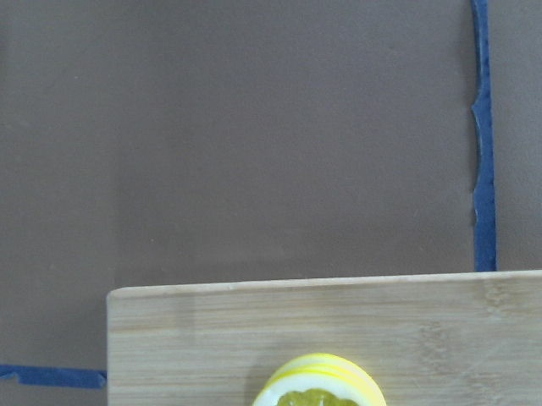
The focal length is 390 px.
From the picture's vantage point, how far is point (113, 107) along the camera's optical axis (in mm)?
224

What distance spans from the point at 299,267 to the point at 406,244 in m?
0.055

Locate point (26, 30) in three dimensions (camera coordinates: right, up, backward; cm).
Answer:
(-14.8, 10.3, -23.5)

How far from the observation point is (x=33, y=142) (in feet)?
0.750

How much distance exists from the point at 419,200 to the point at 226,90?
0.386 ft

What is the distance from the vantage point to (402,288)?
7.04 inches

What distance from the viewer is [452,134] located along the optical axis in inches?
7.79

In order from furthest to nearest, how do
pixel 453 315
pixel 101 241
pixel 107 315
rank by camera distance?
pixel 101 241 → pixel 107 315 → pixel 453 315

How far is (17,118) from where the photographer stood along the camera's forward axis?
0.231 metres

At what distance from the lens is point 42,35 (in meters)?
0.233

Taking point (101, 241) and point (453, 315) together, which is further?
point (101, 241)

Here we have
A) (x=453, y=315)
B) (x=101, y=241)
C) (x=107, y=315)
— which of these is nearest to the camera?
(x=453, y=315)

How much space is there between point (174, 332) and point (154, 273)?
0.122ft

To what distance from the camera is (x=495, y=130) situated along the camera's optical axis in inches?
7.68

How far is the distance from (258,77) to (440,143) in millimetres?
102

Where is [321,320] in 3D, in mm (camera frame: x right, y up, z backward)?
(23, -55, -182)

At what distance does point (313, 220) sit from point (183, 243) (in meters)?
0.071

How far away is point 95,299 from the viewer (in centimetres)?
21.6

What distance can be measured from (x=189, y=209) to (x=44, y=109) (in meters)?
0.107

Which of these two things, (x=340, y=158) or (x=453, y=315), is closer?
(x=453, y=315)

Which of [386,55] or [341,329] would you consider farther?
[386,55]

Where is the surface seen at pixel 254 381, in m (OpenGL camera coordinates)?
(-0.008, -0.085, -0.184)

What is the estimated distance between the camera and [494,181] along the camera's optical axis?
19.3 cm
